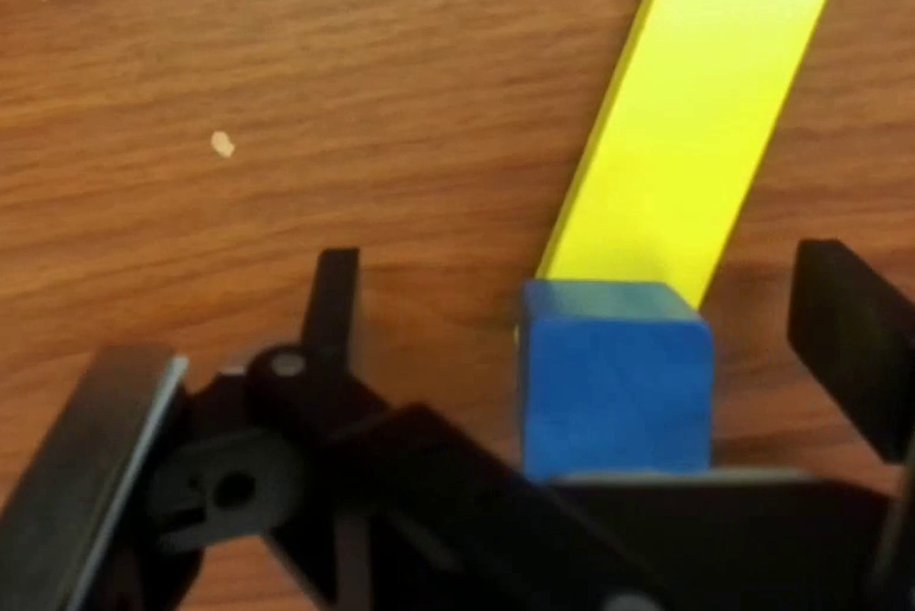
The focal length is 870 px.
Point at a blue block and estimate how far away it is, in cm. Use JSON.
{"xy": [618, 398], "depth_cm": 14.4}
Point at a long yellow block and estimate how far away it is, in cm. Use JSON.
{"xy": [696, 114], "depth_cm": 17.2}
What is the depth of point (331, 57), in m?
0.187
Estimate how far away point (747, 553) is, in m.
0.086
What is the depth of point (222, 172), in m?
0.191
